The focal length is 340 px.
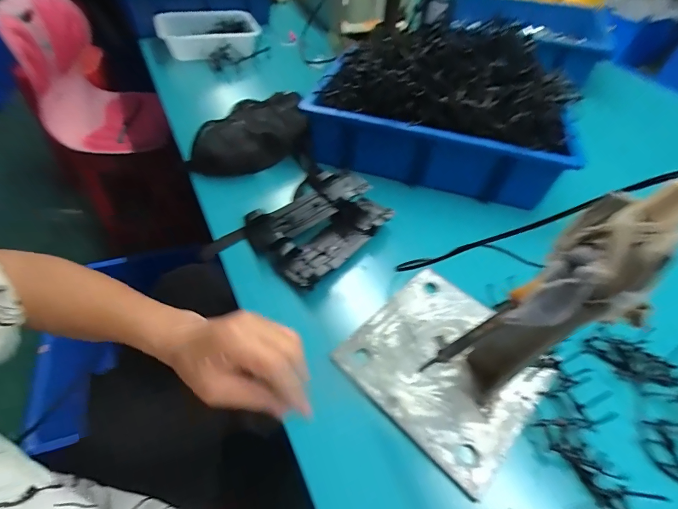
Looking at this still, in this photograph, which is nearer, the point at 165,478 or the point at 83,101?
the point at 165,478

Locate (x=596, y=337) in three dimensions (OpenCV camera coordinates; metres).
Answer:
(0.317, 0.102, 0.422)

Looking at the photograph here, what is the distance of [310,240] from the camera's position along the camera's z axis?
1.677 feet

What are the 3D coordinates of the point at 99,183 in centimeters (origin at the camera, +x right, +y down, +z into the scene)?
(-80.3, -23.8, 114.8)

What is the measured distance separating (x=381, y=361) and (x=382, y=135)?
1.139 feet

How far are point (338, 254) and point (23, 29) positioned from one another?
0.947m

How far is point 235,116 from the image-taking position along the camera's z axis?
0.595 m

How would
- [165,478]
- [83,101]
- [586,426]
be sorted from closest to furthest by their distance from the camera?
[586,426]
[165,478]
[83,101]

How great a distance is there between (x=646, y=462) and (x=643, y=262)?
0.295 m

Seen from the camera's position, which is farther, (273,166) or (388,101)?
(273,166)

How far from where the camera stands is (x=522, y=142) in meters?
0.526

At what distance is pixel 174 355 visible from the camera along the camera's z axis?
0.895 ft

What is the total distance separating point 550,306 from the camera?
22.3 centimetres

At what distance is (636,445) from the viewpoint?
0.354 meters

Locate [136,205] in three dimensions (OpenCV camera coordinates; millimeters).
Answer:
(-582, -141, 983)

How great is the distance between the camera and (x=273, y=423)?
1.788 feet

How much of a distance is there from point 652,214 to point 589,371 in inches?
10.89

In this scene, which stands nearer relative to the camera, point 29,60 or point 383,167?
point 383,167

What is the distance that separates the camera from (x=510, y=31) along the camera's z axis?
57.1cm

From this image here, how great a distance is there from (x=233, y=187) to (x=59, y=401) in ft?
1.323

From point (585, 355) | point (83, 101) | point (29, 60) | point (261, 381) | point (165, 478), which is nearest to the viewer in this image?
point (261, 381)

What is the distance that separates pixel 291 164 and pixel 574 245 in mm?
509

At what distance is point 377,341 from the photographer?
0.415 m
